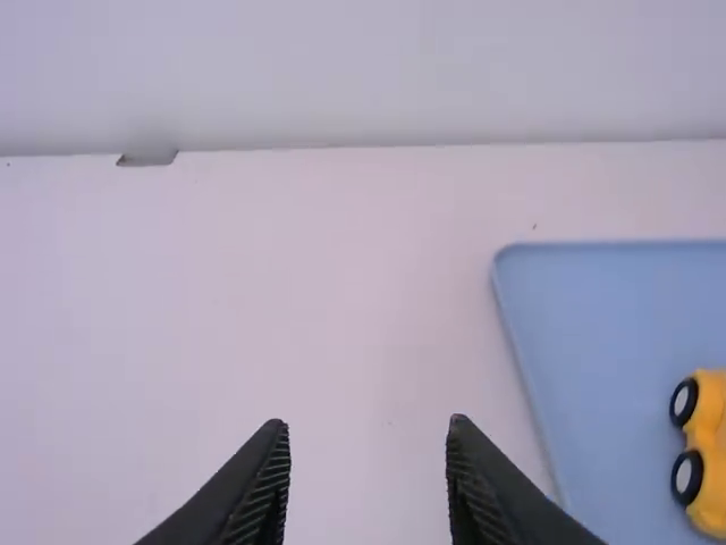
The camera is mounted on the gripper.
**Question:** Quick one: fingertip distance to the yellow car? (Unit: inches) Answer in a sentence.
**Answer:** Distance is 10 inches.

